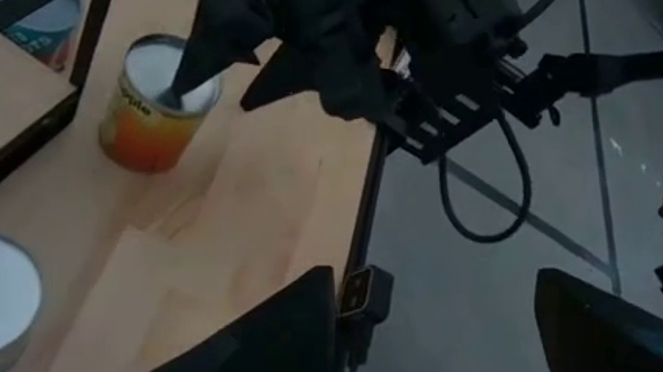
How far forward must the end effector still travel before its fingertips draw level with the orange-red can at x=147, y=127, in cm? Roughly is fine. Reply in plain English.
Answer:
Measured along the approach axis, the fingertips are short of the orange-red can at x=147, y=127 by 27 cm.
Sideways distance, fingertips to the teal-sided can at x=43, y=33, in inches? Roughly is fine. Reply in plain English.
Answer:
The arm's lateral step to align the jaws with the teal-sided can at x=43, y=33 is 11 in to the left.
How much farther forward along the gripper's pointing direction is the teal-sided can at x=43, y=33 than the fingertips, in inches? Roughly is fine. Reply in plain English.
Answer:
Depth-wise, along the approach, the teal-sided can at x=43, y=33 lies in front of the fingers by 11 in.
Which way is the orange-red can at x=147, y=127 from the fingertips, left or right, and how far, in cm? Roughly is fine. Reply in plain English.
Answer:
With respect to the gripper tips, the lateral displacement of the orange-red can at x=147, y=127 is 20 cm to the left.
